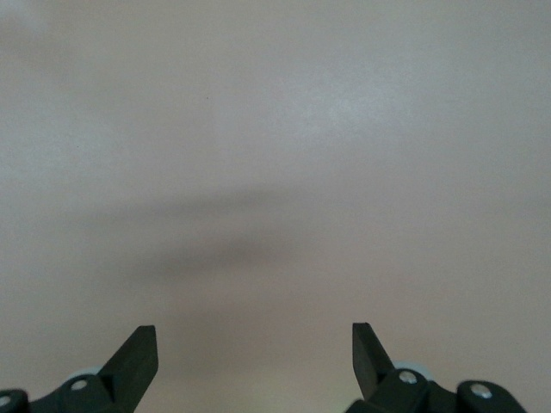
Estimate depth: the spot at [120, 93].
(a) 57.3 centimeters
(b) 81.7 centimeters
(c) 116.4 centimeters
a
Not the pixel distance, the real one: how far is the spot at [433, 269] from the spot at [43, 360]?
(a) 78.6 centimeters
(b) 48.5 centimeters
a
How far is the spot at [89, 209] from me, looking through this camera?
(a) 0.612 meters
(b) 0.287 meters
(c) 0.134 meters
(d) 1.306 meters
a
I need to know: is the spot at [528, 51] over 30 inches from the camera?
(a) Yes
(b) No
b
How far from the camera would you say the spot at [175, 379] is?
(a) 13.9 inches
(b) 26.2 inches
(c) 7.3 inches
b
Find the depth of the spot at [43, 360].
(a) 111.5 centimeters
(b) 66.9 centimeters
b
